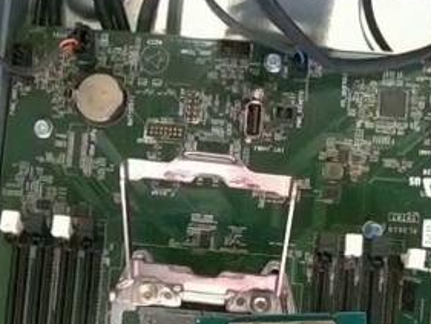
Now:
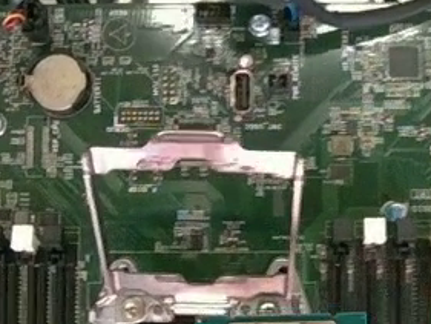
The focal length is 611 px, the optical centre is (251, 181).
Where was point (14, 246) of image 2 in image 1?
[54, 232]
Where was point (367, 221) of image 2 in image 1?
[348, 237]
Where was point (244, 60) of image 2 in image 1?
[257, 92]
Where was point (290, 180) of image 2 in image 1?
[287, 197]
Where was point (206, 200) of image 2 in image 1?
[215, 207]
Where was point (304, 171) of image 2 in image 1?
[299, 189]
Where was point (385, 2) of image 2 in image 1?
[382, 51]
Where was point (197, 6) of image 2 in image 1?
[221, 43]
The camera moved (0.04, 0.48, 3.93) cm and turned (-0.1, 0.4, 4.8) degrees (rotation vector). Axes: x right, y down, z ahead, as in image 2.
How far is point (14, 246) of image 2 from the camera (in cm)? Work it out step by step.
Same point in image 1: (54, 232)
Lens distortion: small
Corrected for the turn = (54, 232) rotated by (0.1, -0.4, -4.8) degrees = (54, 248)
Shift in x = 54 - 14 = 40 px
Pixels from centre = 54 - 251 = -197 px
Depth = (focal length * move right - pixels from centre * move ahead) / shift = (611 * 0.04 - (-197) * 3.93) / 40 = (24.44 - (-774.21)) / 40 = 798.65 / 40 = 20.0 cm
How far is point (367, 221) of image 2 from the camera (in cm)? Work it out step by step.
Same point in image 1: (348, 237)
Lens distortion: small
Corrected for the turn = (348, 237) rotated by (0.1, -0.4, -4.8) degrees = (348, 228)
Shift in x = 348 - 367 = -19 px
Pixels from centre = 348 - 251 = 97 px
Depth = (focal length * move right - pixels from centre * move ahead) / shift = (611 * 0.04 - 97 * 3.93) / (-19) = (24.44 - 381.21) / (-19) = -356.77 / (-19) = 18.8 cm
